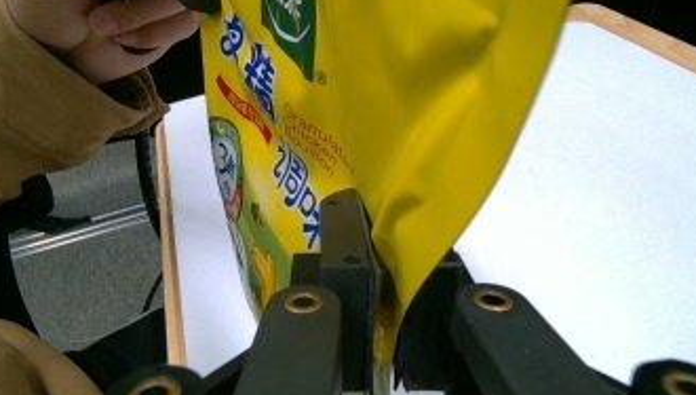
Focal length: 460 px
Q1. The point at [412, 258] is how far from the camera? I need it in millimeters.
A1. 76 mm or so.

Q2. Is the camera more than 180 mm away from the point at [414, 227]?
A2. No.

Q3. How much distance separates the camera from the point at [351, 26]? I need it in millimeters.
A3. That's 75 mm.

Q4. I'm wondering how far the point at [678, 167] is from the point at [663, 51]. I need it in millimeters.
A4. Straight line: 228 mm.

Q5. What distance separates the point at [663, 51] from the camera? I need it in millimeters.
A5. It's about 516 mm away.

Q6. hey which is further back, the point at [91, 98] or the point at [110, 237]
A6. Probably the point at [110, 237].

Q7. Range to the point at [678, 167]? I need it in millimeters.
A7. 361 mm.

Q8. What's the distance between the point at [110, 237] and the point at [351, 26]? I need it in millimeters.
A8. Roughly 1443 mm in a straight line.

